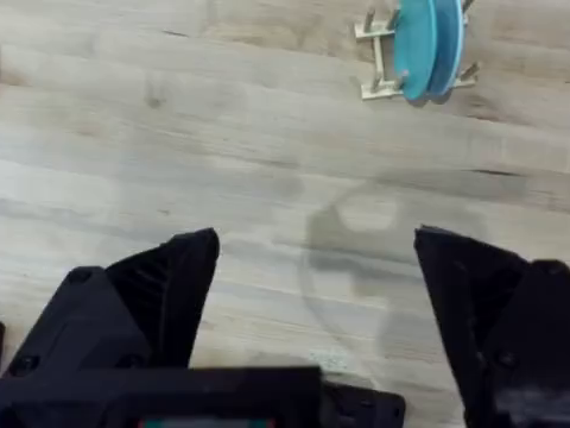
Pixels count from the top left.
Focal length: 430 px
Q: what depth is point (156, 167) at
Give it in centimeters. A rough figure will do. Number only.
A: 53
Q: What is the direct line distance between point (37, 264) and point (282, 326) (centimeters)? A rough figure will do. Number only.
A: 31
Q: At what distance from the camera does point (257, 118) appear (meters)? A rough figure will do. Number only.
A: 0.51
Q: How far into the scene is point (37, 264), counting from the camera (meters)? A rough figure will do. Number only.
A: 0.55
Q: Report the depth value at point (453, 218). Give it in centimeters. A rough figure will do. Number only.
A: 49
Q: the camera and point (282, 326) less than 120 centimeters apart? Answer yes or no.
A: Yes
